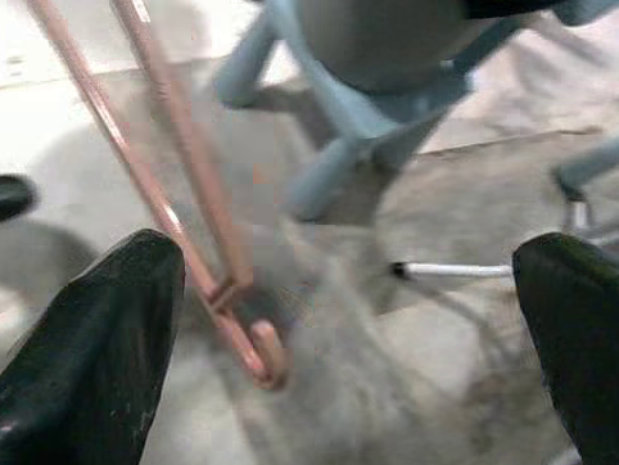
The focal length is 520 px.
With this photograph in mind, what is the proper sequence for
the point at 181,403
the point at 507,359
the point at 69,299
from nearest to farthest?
the point at 69,299, the point at 181,403, the point at 507,359

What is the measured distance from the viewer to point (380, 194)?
1067 millimetres

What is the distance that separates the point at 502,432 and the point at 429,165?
564 millimetres

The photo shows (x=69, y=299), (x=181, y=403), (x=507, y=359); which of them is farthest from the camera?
(x=507, y=359)

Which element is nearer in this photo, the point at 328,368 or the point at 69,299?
the point at 69,299

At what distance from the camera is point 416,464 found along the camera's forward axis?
0.93 meters

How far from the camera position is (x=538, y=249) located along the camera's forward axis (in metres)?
0.09

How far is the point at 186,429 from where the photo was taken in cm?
81.5

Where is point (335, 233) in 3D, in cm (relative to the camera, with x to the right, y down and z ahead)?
(5.1, 0.1, 100.0)

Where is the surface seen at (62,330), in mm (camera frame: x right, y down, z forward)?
(-30, 12, 64)

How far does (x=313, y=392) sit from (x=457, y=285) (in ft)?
1.26

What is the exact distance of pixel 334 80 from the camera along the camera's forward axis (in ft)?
2.53

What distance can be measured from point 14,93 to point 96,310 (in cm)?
94.9

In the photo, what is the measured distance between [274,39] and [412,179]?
0.43 m

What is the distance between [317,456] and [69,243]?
0.53 meters

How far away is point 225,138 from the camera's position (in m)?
0.97

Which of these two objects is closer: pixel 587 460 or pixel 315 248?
pixel 587 460

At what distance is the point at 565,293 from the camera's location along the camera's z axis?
0.271 ft

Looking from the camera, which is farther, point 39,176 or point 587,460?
point 39,176

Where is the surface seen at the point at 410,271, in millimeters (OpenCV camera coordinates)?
(195, 75, 1001)

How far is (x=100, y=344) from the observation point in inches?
2.53

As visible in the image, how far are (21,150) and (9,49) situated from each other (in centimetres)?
19.4

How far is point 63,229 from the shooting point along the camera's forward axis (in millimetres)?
820
